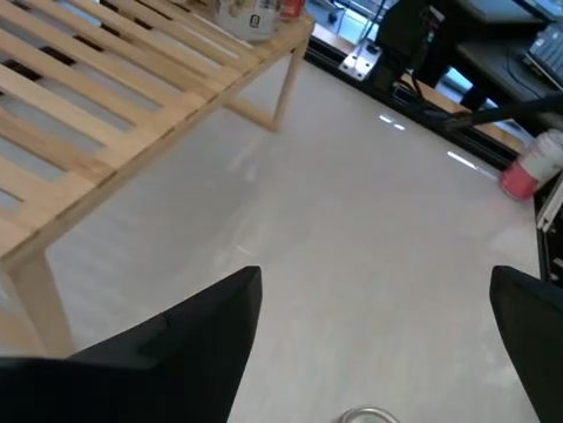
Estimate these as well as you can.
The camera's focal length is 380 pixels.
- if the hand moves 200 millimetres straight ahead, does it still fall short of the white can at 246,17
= yes
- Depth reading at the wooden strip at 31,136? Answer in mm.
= 205
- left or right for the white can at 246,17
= left
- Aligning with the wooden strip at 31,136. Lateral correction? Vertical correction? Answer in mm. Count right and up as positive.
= (-178, +26)
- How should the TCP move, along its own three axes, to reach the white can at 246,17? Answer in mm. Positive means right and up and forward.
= (-90, +106, +272)
